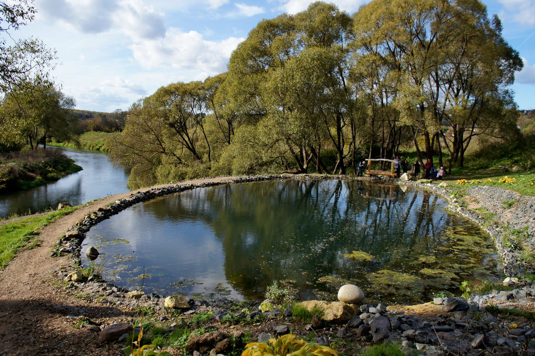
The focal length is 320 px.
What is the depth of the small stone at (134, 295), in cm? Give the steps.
Edge pixels: (126, 294), (144, 294)
True size ≈ 38.9 cm
Size in the image = 144 - 126 = 18 px
Distance from the camera = focal length * true size / size in the image = 320 * 38.9 / 18 = 691.6 cm
